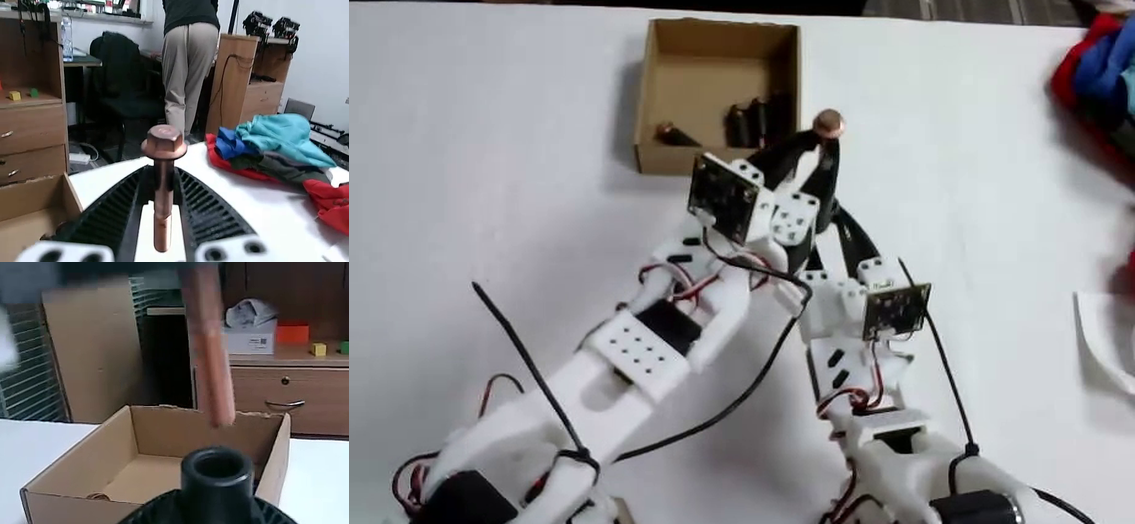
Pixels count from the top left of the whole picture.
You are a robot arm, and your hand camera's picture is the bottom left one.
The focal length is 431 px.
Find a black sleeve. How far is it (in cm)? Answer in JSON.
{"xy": [217, 513], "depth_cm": 12.3}
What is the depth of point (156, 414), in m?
0.408
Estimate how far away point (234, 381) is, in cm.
125.3
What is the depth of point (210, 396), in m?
0.119
